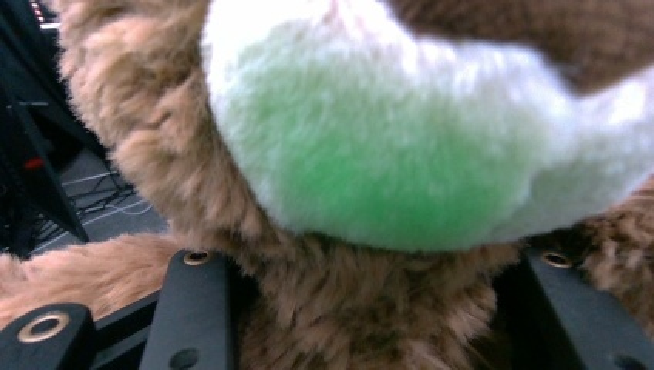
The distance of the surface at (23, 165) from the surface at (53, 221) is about 0.28 m.
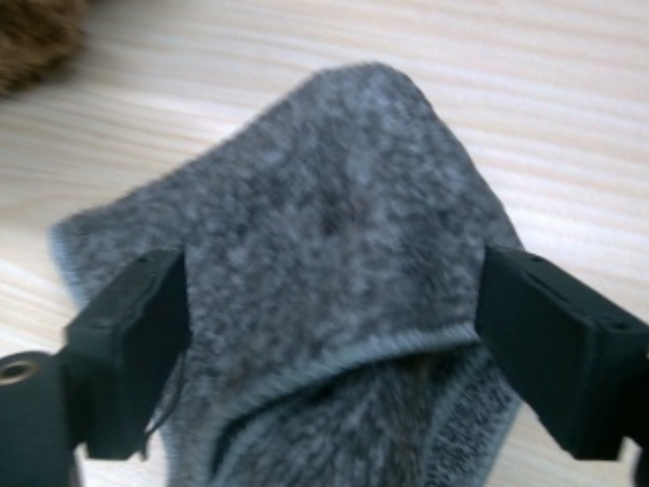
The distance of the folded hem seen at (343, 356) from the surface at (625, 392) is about 0.05 m.
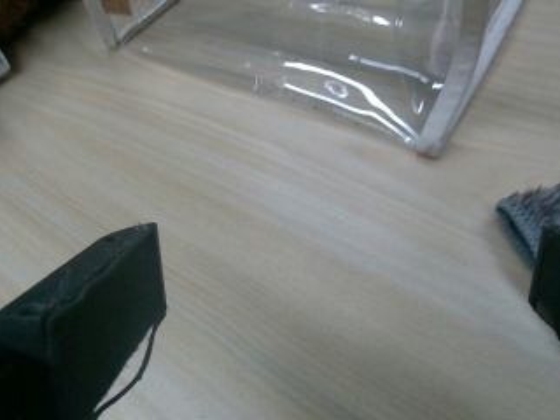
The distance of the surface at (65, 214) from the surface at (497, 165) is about 0.21 m.
